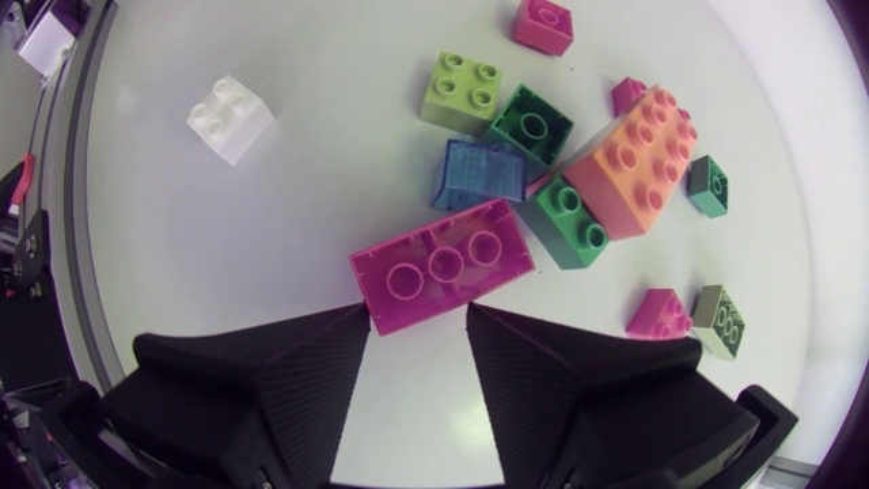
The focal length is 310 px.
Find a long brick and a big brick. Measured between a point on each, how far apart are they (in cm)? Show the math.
Long brick: at (441, 265), depth: about 10.6 cm
Big brick: at (632, 162), depth: about 7.8 cm
Offset across the image: about 6.7 cm
Depth offset = 10.6 - 7.8 = 2.8 cm
Distance = sqrt(offset across the image^2 + depth offset^2) = sqrt(6.7^2 + 2.8^2) = 7.3 cm
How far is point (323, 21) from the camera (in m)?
0.146
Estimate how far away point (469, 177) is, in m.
0.109
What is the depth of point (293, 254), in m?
0.126
